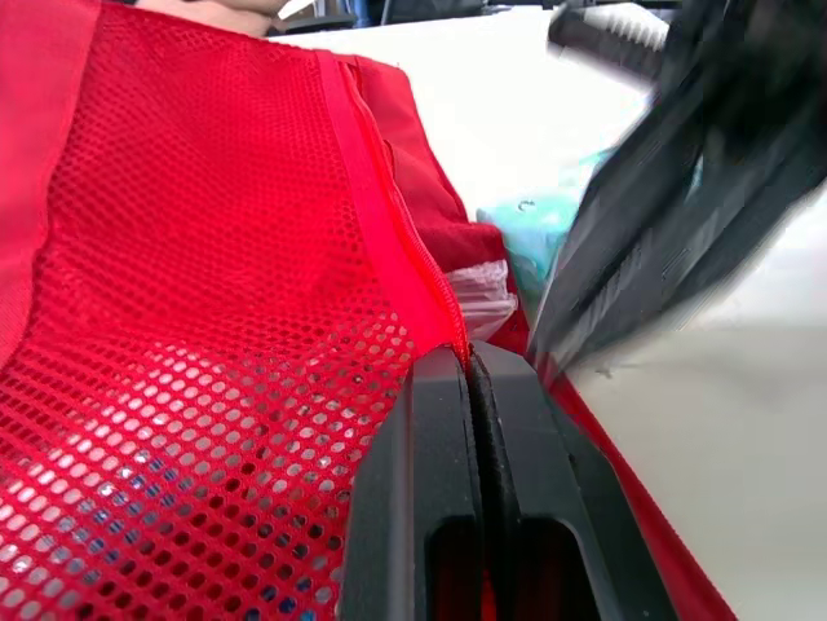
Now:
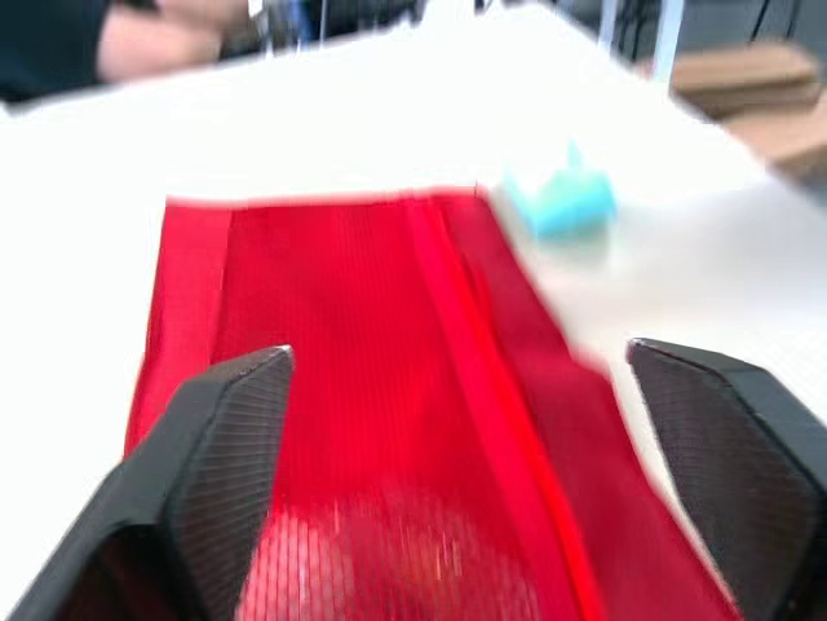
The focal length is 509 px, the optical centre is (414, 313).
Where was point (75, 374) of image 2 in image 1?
out of view
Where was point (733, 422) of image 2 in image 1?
on the gripper
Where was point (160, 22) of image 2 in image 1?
out of view
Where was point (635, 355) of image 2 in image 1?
on the gripper
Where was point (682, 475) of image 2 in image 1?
on the gripper
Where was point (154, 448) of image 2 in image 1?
on the gripper
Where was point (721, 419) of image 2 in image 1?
on the gripper
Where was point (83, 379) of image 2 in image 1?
out of view
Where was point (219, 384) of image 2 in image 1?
on the gripper
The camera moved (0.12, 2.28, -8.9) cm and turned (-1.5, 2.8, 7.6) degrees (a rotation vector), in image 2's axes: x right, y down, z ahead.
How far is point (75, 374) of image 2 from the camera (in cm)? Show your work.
In image 1: out of view, so can't triangulate
Estimated depth: about 24.7 cm
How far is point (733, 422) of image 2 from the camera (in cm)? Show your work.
In image 1: it moves with the camera, so can't triangulate
Estimated depth: about 6.9 cm
